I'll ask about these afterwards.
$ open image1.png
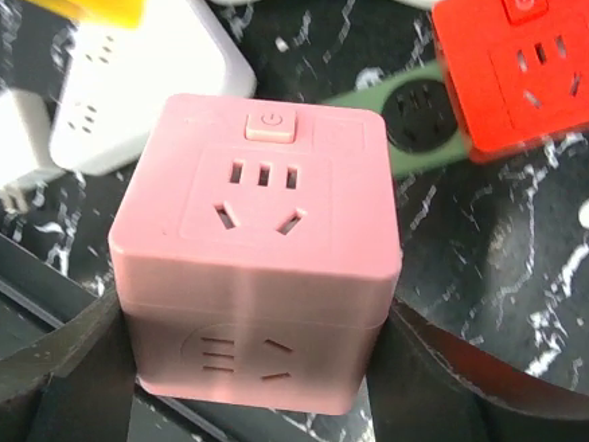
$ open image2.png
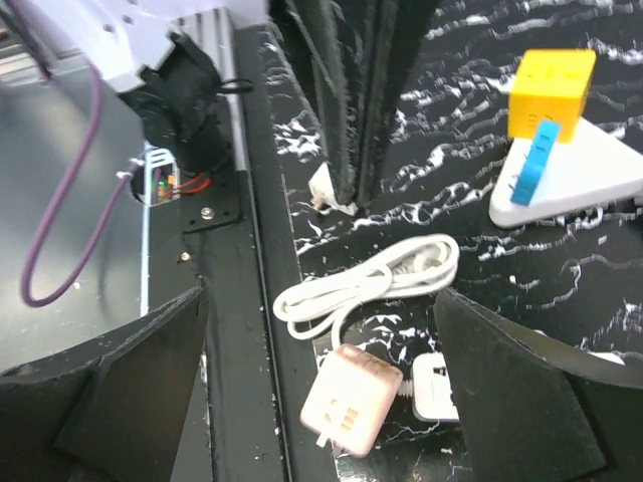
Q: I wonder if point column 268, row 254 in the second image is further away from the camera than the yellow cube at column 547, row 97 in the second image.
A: Yes.
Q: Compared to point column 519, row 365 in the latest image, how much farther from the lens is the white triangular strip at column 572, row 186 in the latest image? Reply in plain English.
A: The white triangular strip at column 572, row 186 in the latest image sits deeper in the scene than point column 519, row 365 in the latest image, by 0.271 meters.
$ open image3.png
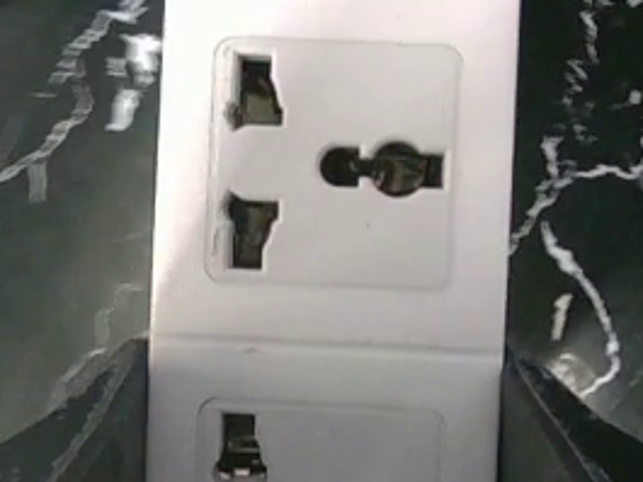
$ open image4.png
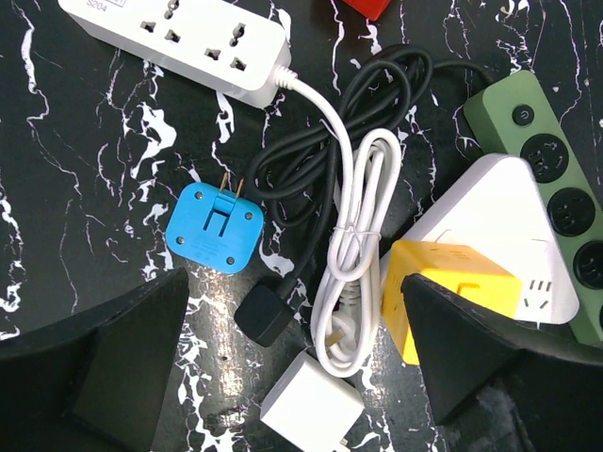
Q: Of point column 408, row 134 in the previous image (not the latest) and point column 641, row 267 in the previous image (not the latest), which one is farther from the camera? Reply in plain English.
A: Given point column 641, row 267 in the previous image (not the latest) and point column 408, row 134 in the previous image (not the latest), the farther one from the lens is point column 641, row 267 in the previous image (not the latest).
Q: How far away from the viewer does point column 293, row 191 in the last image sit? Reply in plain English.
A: Measured from the camera, point column 293, row 191 in the last image is 0.254 meters away.
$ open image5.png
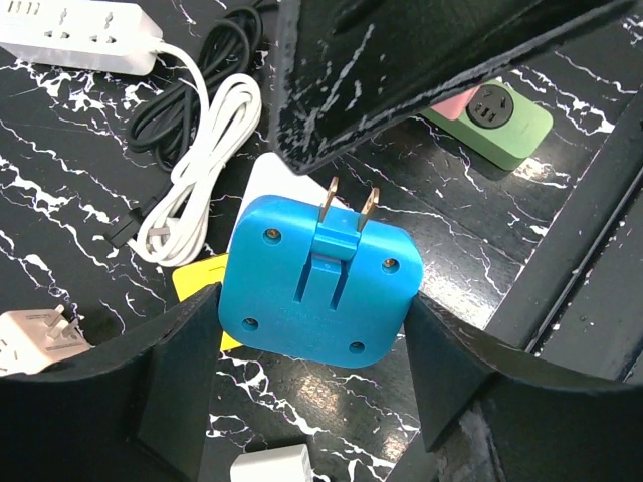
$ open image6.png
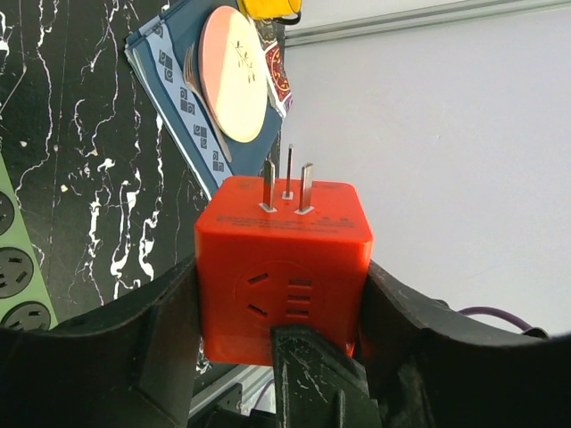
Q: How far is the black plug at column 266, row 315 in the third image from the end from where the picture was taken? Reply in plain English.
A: In camera coordinates, the black plug at column 266, row 315 in the third image from the end has a depth of 0.253 meters.
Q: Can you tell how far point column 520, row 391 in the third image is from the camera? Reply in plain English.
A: The depth of point column 520, row 391 in the third image is 0.121 meters.
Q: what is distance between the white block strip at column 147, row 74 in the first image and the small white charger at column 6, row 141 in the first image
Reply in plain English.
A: The direct distance between the white block strip at column 147, row 74 in the first image and the small white charger at column 6, row 141 in the first image works out to 0.117 meters.
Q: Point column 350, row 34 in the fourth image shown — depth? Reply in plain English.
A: Point column 350, row 34 in the fourth image shown is at a depth of 0.290 meters.
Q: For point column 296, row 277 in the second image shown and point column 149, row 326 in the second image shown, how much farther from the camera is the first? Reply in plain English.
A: The offset in depth of point column 296, row 277 in the second image shown relative to point column 149, row 326 in the second image shown is 0.300 meters.
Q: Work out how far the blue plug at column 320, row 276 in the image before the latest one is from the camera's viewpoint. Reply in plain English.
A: Measured from the camera, the blue plug at column 320, row 276 in the image before the latest one is 0.128 meters away.
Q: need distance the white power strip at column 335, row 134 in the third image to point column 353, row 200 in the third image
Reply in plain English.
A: From the white power strip at column 335, row 134 in the third image to point column 353, row 200 in the third image it is 0.009 meters.
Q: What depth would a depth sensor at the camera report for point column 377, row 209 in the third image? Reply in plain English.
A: The distance between the camera and point column 377, row 209 in the third image comes out to 0.130 meters.
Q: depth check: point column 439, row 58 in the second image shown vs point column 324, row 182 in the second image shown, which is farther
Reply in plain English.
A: Between point column 439, row 58 in the second image shown and point column 324, row 182 in the second image shown, the one lying at greater depth is point column 439, row 58 in the second image shown.
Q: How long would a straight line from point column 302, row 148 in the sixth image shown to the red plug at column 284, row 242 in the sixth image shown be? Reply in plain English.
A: The straight-line distance between point column 302, row 148 in the sixth image shown and the red plug at column 284, row 242 in the sixth image shown is 0.732 meters.
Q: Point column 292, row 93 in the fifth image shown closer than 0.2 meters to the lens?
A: Yes.
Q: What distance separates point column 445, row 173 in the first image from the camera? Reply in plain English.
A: The depth of point column 445, row 173 in the first image is 0.282 meters.
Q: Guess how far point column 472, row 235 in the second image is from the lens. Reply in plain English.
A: The camera is separated from point column 472, row 235 in the second image by 0.392 meters.
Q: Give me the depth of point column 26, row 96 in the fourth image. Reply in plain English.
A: Point column 26, row 96 in the fourth image has a depth from the camera of 0.278 meters.
